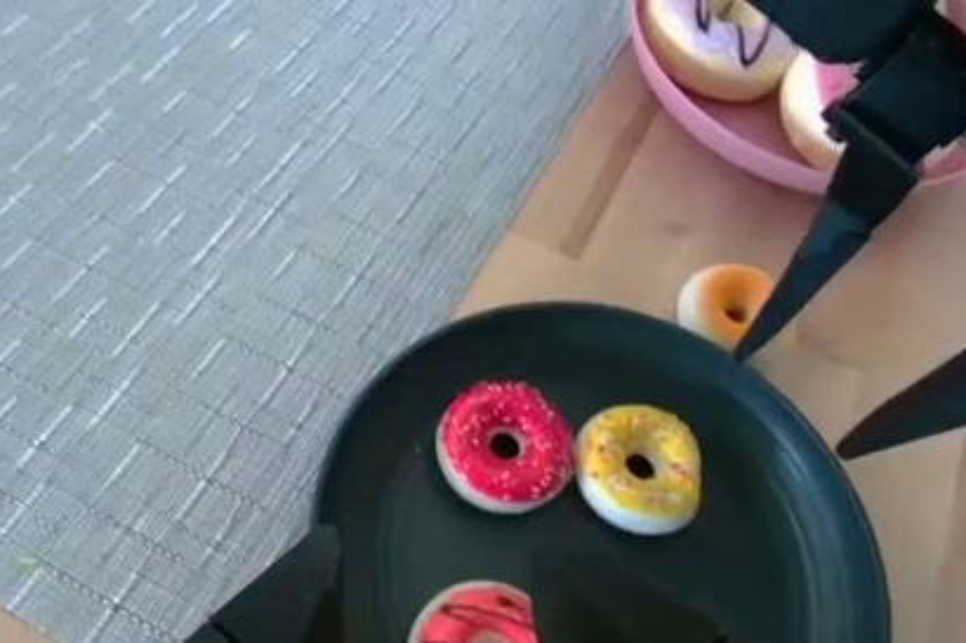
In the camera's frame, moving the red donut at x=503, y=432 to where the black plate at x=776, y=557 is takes 10.5 centimetres right, 4.8 centimetres down and 0.9 centimetres back.
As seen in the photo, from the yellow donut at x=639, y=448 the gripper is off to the left.
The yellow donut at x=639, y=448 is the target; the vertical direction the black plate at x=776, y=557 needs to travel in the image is up.
